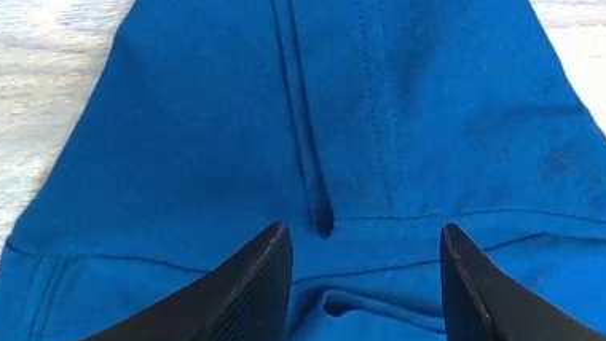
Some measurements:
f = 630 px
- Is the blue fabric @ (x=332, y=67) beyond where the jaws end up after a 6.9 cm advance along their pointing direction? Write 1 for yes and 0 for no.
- 0
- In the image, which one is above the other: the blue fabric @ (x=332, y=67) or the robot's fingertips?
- the blue fabric @ (x=332, y=67)
